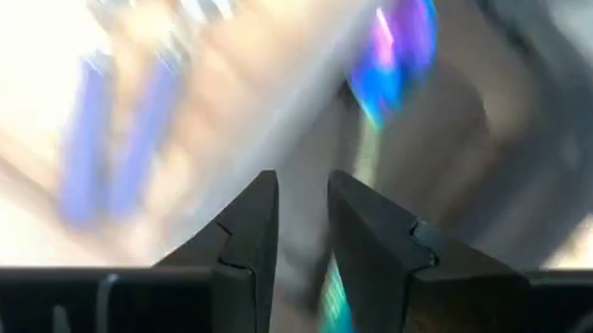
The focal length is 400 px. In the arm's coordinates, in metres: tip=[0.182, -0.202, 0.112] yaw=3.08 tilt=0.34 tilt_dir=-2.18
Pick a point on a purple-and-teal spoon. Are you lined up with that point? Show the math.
Purple-and-teal spoon: pixel (395, 46)
Going straight down, the gripper lands at: (250, 133)
Offset right in the picture ≈ 0.089 m
Offset up in the picture ≈ 0.053 m
Picture right, in the arm's axes = (cos(yaw), sin(yaw)) = (cos(3.08), sin(3.08)) = (-0.998, 0.062)
Picture up, in the arm's axes = (-sin(yaw), cos(yaw)) = (-0.062, -0.998)
Move = offset right × picture right + offset up × picture up = 0.089 × (-0.998, 0.062) + 0.053 × (-0.062, -0.998) = (-0.092, -0.047) m
Target = tip + move = (0.182, -0.202) + (-0.092, -0.047) = (0.090, -0.249) m
Length of the move = √((-0.092)² + (-0.047)²) = 0.103 m
Lined up (within 0.02 m)? 0.103 ≥ 0.02, so no
